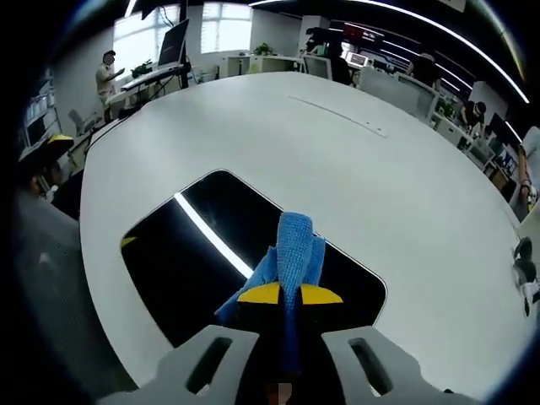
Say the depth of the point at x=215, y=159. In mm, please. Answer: approximately 227 millimeters
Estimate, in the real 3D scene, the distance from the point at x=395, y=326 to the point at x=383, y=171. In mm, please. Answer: approximately 225 millimeters
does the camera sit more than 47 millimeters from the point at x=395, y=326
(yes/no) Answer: yes
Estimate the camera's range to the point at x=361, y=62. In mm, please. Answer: approximately 1821 millimeters
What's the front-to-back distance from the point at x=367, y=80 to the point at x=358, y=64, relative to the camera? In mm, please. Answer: approximately 1061 millimeters
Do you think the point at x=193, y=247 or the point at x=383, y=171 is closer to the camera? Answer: the point at x=193, y=247
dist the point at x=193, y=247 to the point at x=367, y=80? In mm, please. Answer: approximately 1197 millimeters
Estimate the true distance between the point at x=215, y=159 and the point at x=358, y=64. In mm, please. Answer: approximately 2896 millimeters
